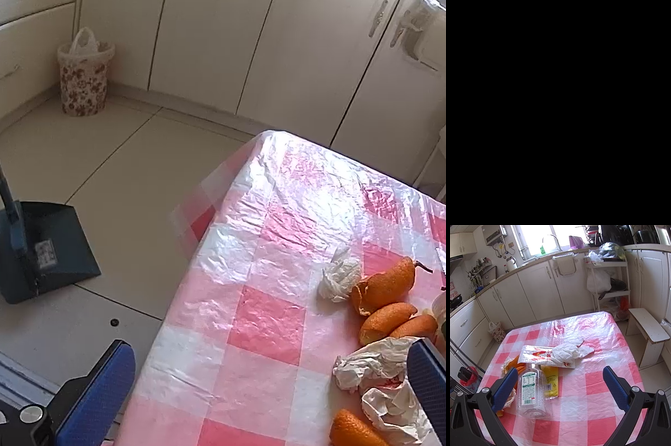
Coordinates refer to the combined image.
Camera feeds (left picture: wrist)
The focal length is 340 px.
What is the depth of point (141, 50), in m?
1.033
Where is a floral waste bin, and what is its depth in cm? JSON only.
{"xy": [83, 78], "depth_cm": 94.5}
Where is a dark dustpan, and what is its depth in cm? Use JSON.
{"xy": [46, 248], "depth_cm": 67.1}
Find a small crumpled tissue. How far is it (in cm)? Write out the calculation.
Location: (341, 274)
Endpoints: (325, 265), (355, 286)
Apparent span = √((355 − 325)² + (286 − 265)²) = 37 px
True span ≈ 3.3 cm
Depth = focal length × true span / apparent span = 340 × 3.3 / 37 = 30.3 cm
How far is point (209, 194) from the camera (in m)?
0.493
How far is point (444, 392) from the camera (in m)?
0.083
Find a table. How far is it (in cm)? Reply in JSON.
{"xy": [250, 347], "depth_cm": 23.4}
